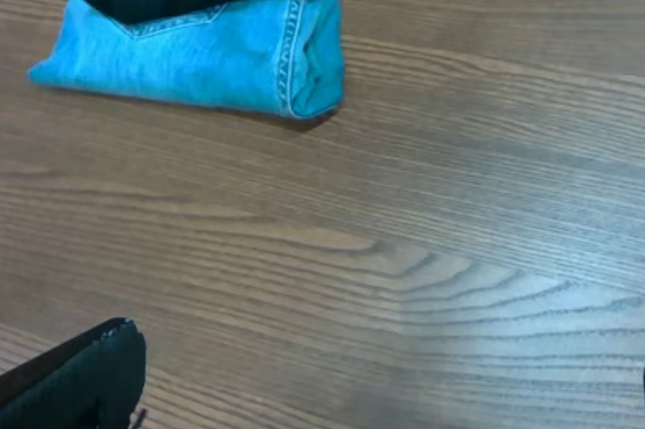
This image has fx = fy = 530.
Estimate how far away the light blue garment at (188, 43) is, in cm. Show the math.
Real size ≈ 23.1 cm
Edge pixels: (59, 38), (340, 51)
Size in pixels = sqrt((340 - 59)^2 + (51 - 38)^2) = 281 px
Distance from the camera = focal length * real size / size in pixels = 530 * 23.1 / 281 = 43.6 cm
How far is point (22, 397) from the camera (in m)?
0.066
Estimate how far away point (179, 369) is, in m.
0.363
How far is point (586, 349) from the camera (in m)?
0.343
